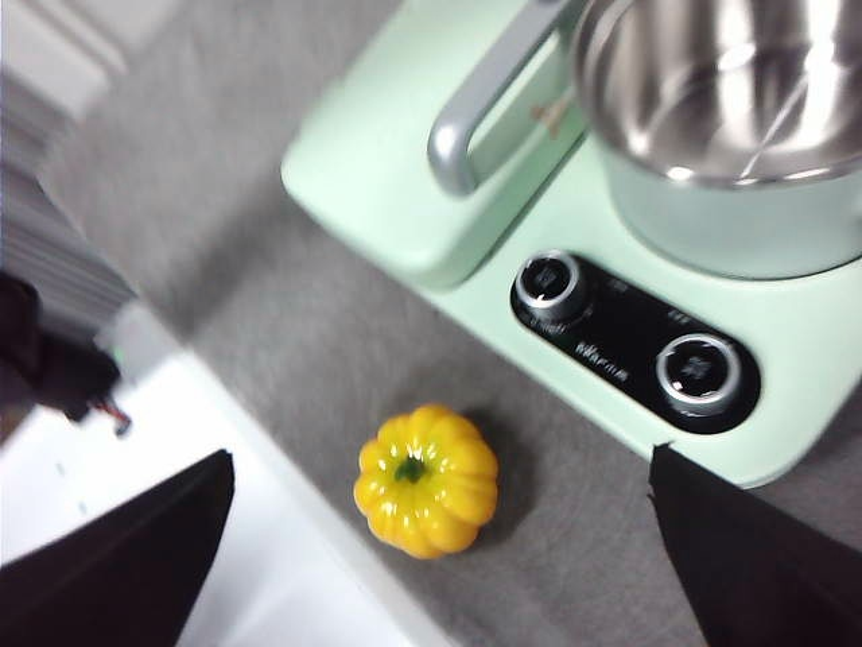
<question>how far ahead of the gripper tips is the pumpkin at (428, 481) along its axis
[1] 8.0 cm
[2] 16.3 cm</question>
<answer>[2] 16.3 cm</answer>
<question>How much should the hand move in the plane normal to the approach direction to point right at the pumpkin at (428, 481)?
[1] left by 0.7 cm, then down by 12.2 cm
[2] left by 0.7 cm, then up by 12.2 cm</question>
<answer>[1] left by 0.7 cm, then down by 12.2 cm</answer>
